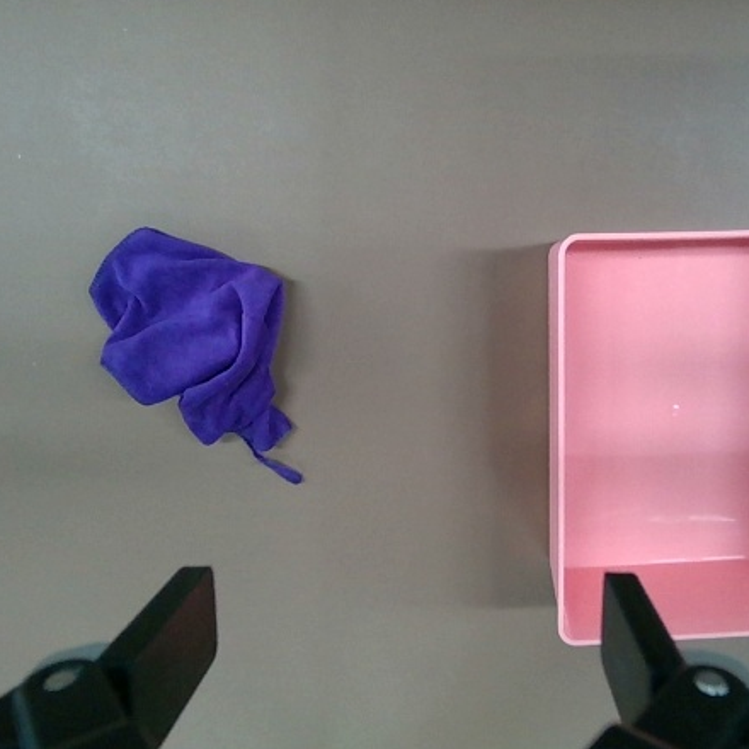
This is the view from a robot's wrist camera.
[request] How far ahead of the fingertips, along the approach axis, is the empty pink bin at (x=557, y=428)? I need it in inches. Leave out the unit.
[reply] 13
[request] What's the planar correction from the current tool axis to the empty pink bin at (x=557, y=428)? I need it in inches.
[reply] right 4, down 2
